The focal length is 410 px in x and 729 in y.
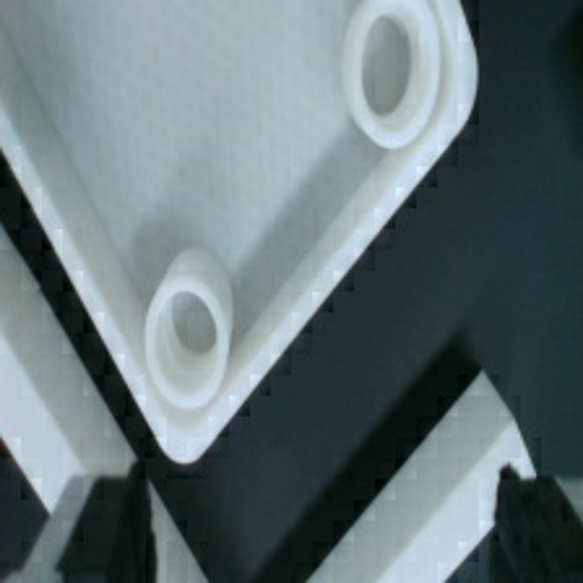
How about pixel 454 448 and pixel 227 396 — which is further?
pixel 454 448

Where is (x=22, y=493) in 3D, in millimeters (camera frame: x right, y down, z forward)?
(-137, 58, 206)

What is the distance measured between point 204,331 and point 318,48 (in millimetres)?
89

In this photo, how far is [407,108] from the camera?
164mm

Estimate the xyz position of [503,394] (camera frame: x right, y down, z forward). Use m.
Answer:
(0.106, 0.031, 0.210)

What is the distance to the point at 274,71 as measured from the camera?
0.177 metres

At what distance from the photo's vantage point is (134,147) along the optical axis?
0.180 metres

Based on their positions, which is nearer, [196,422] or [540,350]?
[196,422]

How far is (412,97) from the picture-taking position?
16.4 cm

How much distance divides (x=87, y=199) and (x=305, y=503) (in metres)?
0.133

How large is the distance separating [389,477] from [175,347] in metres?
0.114

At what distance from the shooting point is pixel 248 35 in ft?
0.572

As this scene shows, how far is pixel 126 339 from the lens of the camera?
0.567 ft

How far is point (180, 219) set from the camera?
0.186 meters

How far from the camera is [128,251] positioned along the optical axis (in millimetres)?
187

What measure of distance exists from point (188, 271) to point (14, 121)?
0.235 feet

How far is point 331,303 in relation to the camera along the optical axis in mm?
197

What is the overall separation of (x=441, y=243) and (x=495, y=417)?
51mm

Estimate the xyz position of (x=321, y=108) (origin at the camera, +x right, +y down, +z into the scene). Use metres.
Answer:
(0.011, -0.044, 0.180)

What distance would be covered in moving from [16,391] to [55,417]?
1.6cm
